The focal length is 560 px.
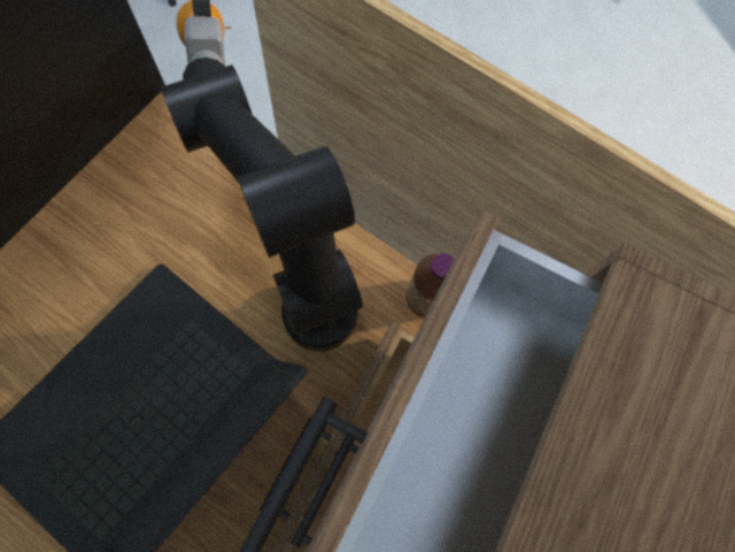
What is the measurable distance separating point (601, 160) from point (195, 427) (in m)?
0.649

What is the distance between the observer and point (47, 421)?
71.2 cm

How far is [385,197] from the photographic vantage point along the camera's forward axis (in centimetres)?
129.2

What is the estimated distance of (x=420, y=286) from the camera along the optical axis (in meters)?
0.703

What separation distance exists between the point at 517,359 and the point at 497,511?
104 mm

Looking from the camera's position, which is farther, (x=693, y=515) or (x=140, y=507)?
(x=140, y=507)

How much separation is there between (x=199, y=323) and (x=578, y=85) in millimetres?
1730

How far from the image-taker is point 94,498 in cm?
68.6

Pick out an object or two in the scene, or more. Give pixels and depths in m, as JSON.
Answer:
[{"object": "laptop", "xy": [139, 420], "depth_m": 0.717}, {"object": "bottle", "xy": [427, 282], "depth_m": 0.693}]

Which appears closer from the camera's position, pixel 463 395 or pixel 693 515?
pixel 693 515

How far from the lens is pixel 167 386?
0.732 meters

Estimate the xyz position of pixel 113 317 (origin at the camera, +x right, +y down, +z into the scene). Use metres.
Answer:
(-0.343, 0.056, 0.757)

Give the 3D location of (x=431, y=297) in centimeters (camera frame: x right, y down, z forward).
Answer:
(8.0, 2.7, 70.3)

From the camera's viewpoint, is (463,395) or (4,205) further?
(4,205)

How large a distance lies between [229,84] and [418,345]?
43.1 centimetres

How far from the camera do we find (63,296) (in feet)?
2.544

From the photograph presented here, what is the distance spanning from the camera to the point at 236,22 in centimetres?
199.5

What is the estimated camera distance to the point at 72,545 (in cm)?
67.0
